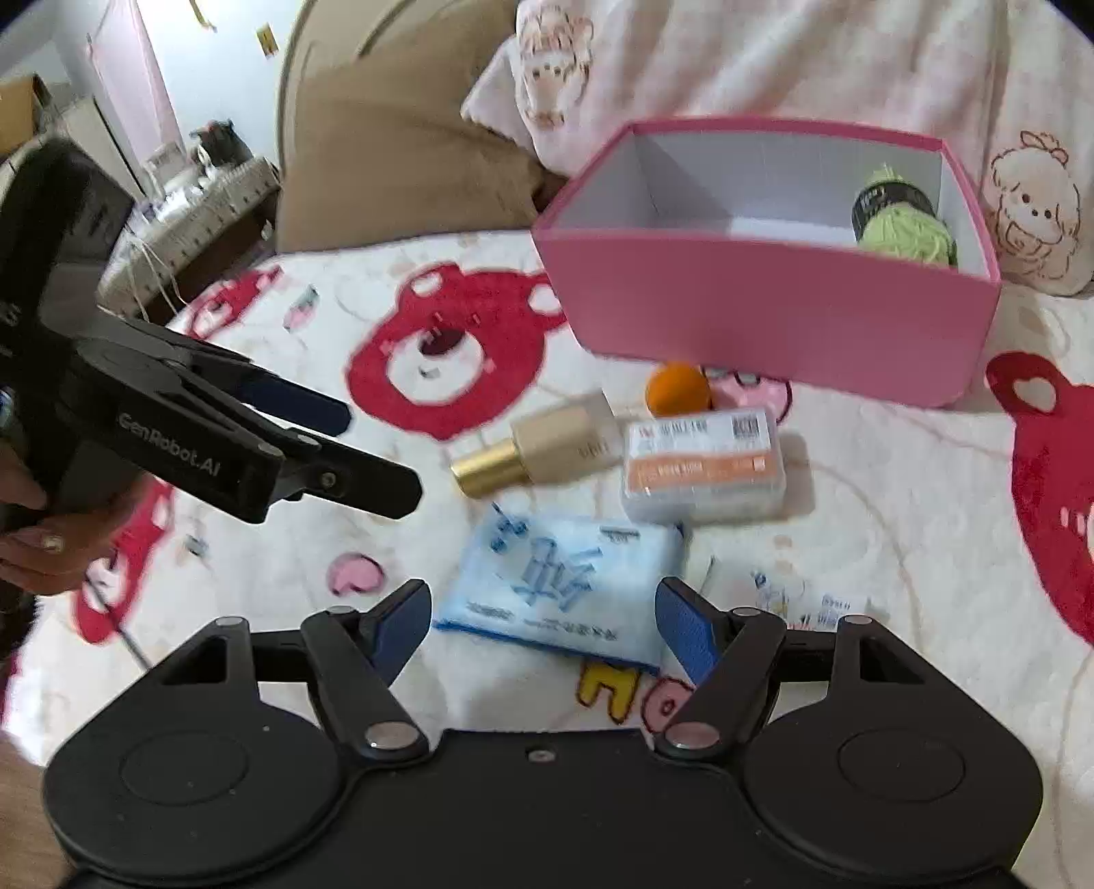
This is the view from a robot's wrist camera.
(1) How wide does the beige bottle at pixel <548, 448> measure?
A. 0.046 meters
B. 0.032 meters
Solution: A. 0.046 meters
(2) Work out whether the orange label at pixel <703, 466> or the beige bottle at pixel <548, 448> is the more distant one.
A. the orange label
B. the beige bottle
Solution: B. the beige bottle
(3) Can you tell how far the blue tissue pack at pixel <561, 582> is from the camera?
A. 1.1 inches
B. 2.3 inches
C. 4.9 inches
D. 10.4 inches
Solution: D. 10.4 inches
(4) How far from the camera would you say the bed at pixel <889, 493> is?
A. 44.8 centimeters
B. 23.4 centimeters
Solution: B. 23.4 centimeters
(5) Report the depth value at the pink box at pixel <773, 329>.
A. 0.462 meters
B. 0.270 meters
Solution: B. 0.270 meters
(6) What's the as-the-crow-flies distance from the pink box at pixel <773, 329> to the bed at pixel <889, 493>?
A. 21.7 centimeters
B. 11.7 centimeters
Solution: B. 11.7 centimeters
